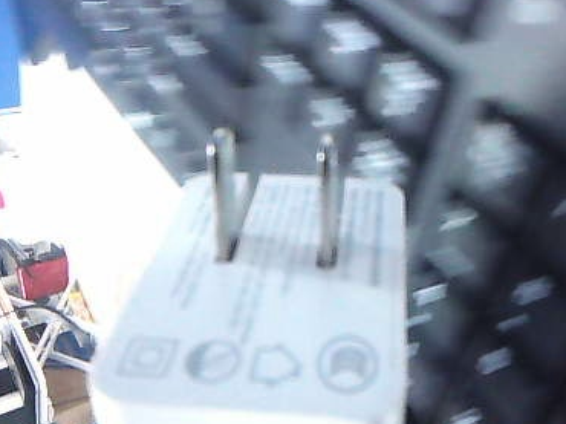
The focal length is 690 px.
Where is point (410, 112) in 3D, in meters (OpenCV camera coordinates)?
(0.026, -0.020, 0.140)

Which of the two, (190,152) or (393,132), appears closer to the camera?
(393,132)

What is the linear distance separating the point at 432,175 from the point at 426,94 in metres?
0.017

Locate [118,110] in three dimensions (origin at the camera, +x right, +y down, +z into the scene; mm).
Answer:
(-66, -41, 283)

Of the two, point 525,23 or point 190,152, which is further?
point 190,152

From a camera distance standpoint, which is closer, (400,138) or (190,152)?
(400,138)

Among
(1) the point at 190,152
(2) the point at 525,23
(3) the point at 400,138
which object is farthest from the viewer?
(1) the point at 190,152

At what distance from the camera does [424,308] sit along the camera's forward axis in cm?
15.1

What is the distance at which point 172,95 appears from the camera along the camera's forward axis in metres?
0.238

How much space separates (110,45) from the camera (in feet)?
0.896

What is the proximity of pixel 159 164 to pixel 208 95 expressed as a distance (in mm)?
58

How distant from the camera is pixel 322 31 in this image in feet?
0.519

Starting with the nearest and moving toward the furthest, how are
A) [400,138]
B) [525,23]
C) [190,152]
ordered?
[525,23]
[400,138]
[190,152]

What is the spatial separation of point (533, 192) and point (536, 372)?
34mm

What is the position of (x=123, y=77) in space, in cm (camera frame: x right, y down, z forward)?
(-6.1, -5.2, 27.0)

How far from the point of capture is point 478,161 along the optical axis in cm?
12.8

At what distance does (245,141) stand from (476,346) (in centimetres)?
9.3

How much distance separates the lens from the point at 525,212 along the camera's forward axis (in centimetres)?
12.2

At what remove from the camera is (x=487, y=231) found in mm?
130

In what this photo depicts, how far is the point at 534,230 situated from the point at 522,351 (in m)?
0.024

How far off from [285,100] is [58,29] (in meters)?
0.185

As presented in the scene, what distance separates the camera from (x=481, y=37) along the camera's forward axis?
4.79 inches

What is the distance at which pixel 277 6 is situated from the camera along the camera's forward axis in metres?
0.171
